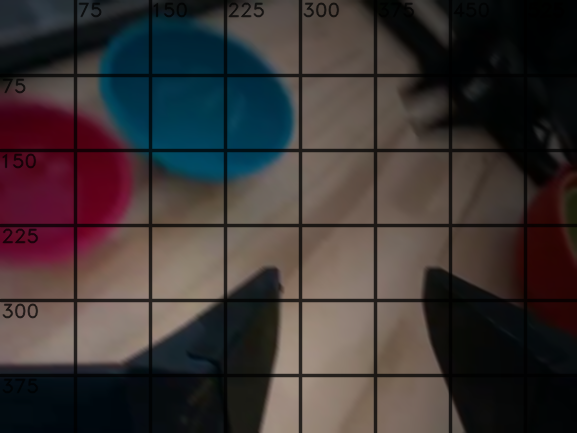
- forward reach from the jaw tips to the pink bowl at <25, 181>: 17.5 centimeters
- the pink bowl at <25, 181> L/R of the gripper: left
